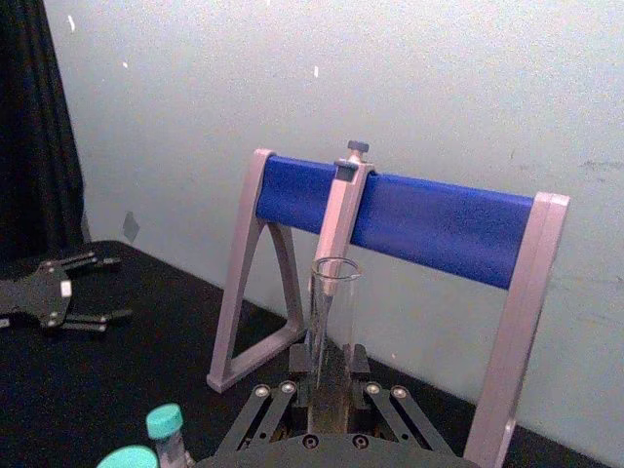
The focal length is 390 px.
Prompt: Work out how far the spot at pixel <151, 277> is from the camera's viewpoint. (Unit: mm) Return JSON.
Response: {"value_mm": 714}

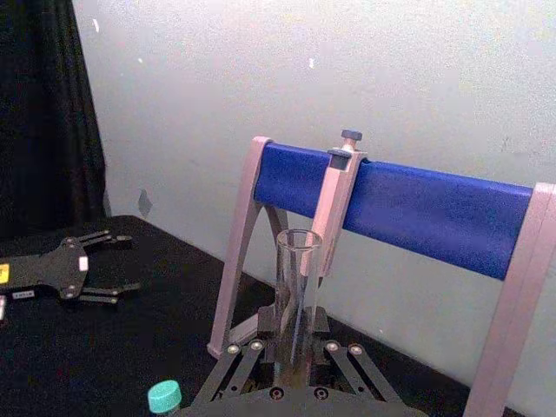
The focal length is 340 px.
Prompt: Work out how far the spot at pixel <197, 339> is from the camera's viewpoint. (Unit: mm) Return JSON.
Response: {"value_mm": 466}

